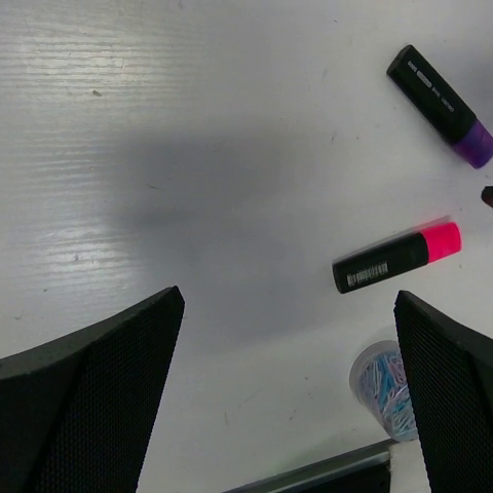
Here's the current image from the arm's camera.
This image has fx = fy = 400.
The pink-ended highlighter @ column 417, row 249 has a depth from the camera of thirty centimetres.
